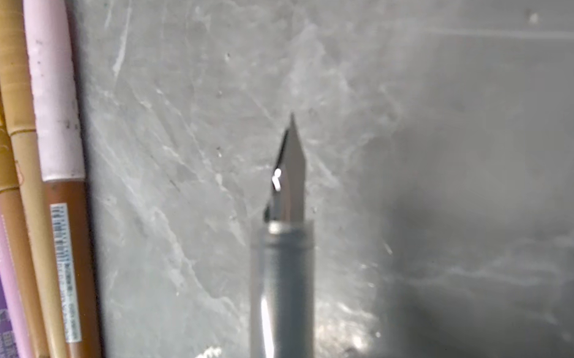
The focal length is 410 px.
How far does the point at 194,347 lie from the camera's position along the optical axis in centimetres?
11.6

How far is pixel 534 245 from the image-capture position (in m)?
0.074

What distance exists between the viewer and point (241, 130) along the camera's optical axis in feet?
0.350

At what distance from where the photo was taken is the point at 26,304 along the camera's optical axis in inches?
5.64

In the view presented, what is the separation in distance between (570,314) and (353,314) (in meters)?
0.040

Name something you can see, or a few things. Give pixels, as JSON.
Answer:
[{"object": "beige pen", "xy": [283, 314]}]

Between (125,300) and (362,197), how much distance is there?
8.8 centimetres

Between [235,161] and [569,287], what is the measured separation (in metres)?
0.075

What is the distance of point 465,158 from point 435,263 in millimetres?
20

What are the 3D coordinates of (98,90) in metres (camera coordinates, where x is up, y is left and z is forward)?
(0.027, 0.062, 0.137)

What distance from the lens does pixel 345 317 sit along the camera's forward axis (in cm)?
9.2

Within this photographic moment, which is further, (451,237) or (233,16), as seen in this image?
(233,16)

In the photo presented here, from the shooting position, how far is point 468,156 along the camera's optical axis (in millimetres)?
80

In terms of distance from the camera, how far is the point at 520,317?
0.075m

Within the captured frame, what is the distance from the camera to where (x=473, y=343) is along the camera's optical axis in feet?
0.260

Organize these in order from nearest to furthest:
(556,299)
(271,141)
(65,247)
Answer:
(556,299), (271,141), (65,247)

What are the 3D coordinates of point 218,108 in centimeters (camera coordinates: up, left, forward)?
(1.7, 1.8, 11.0)

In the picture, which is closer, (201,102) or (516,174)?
(516,174)
